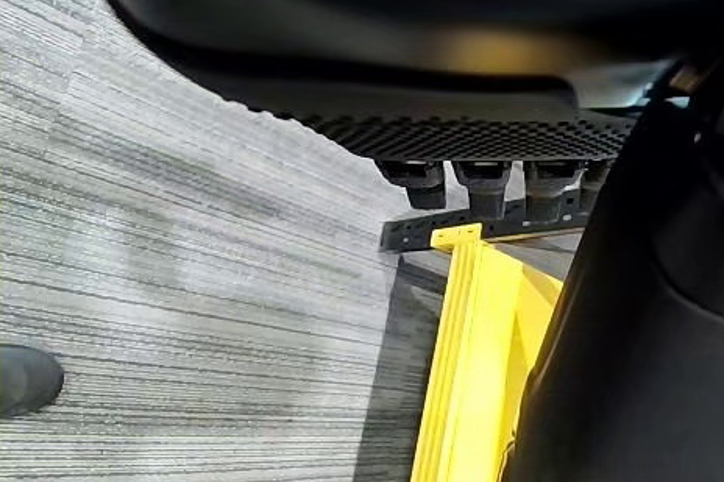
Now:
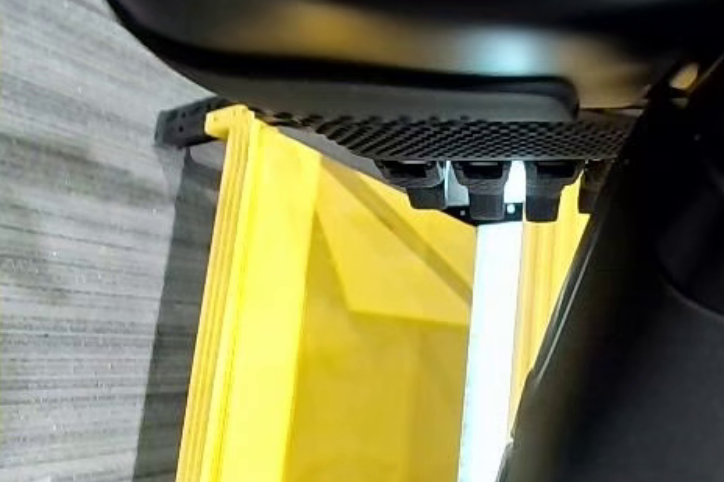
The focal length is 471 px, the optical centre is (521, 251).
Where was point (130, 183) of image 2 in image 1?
[359, 284]
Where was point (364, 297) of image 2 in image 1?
hidden
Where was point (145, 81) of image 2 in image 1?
[377, 198]
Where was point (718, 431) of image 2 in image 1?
on the gripper
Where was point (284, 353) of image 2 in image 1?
[483, 452]
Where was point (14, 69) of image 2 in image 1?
[289, 195]
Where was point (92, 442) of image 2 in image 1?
out of view
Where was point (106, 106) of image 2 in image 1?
[349, 220]
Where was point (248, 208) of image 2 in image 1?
[465, 317]
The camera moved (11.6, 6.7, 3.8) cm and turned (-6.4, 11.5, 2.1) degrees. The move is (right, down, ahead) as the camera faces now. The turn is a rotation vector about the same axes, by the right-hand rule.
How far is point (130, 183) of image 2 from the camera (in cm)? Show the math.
Match in image 1: (359, 284)
Lens distortion: small
Corrected for the turn = (359, 284) rotated by (6.4, -11.5, -2.1) degrees = (245, 240)
Parallax in x = 245 − 130 = 115 px
Pixels from centre = 245 − 521 = -276 px
Depth = (focal length × move right − pixels from centre × move ahead) / parallax = (471 × 11.6 − (-276) × 3.8) / 115 = (5463.6 − (-1048.8)) / 115 = 6512.4 / 115 = 56.6 cm
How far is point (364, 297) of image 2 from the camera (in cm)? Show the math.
Match in image 1: hidden, so can't triangulate
Estimated depth ≈ 64.0 cm
